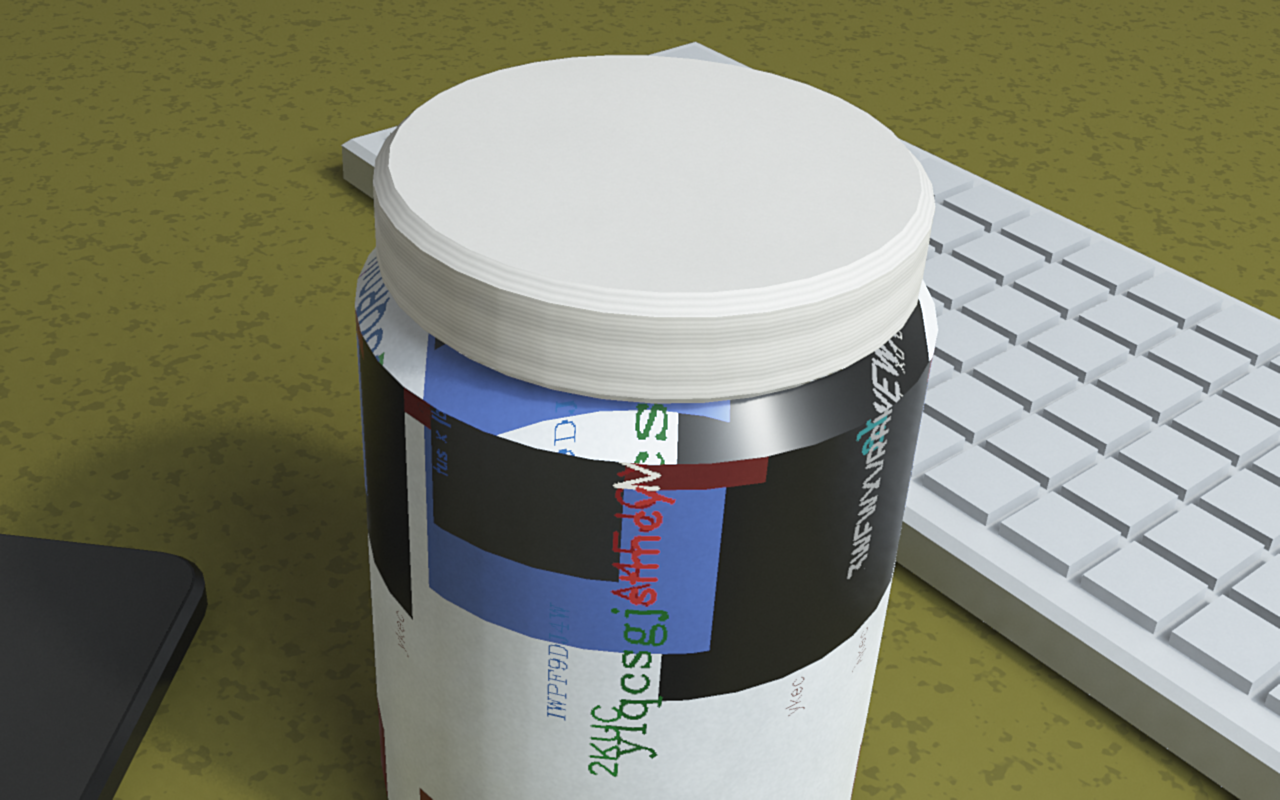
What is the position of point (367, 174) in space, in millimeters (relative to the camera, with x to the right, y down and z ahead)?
(-73, -60, 426)

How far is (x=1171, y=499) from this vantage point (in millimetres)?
310

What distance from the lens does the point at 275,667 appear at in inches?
11.16

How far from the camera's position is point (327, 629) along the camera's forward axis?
0.29 metres

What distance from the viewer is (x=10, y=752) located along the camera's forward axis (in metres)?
0.25

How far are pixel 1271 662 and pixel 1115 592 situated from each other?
0.03 meters

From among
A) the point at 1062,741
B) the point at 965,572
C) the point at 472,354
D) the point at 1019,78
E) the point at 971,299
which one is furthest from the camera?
the point at 1019,78

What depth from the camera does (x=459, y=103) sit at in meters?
0.22

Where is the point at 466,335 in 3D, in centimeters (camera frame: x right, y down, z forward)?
(-2.0, -0.8, 18.6)

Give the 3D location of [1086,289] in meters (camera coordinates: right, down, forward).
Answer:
(0.106, -0.026, 0.377)

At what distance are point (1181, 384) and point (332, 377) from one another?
0.616 feet

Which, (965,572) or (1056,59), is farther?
(1056,59)

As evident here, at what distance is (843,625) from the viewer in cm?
21.4

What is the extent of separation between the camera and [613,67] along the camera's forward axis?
0.23 metres

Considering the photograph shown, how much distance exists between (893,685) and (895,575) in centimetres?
3.1

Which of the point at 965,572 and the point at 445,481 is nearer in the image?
the point at 445,481

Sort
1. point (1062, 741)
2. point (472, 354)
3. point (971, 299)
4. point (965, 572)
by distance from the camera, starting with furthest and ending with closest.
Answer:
point (971, 299), point (965, 572), point (1062, 741), point (472, 354)

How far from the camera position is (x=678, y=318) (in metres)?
0.18

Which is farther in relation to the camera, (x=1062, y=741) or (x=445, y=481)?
(x=1062, y=741)

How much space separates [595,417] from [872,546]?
4.7cm

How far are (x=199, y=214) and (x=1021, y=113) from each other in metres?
0.25

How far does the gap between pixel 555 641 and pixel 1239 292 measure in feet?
0.91

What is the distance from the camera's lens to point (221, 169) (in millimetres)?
442
